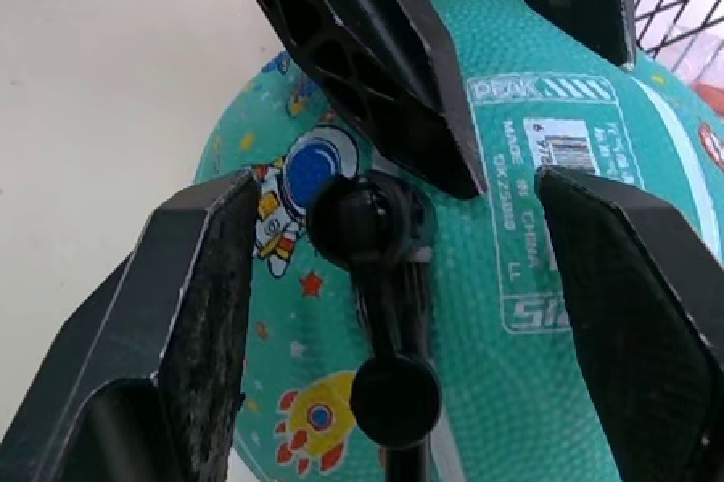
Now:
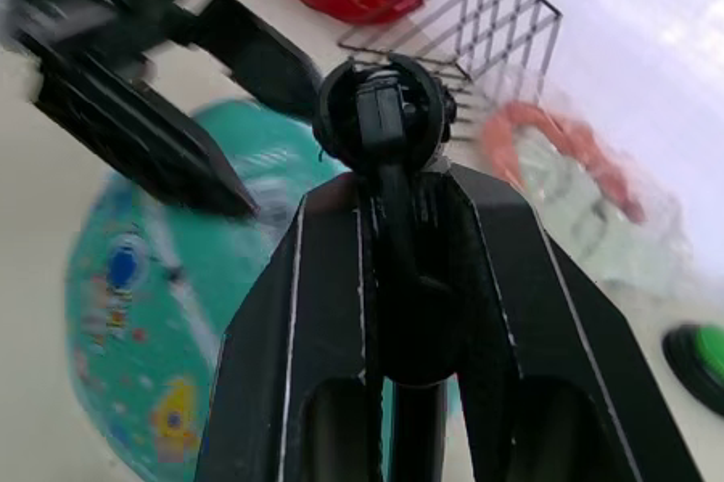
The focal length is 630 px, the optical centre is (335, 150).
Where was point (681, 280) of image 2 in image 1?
out of view
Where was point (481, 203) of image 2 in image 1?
on the gripper
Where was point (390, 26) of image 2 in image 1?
out of view
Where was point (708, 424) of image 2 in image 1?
out of view
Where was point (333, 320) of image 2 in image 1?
on the gripper
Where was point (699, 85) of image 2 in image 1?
out of view
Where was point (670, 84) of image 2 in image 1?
out of view
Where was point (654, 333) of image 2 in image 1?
out of view
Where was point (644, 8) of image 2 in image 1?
out of view
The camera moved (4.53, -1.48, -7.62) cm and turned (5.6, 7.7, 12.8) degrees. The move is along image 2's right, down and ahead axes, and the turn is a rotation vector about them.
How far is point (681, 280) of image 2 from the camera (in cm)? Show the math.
Match in image 1: out of view, so can't triangulate
Estimated depth ≈ 57.2 cm
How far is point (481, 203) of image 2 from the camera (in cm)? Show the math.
Match in image 1: it moves with the camera, so can't triangulate
Estimated depth ≈ 8.1 cm
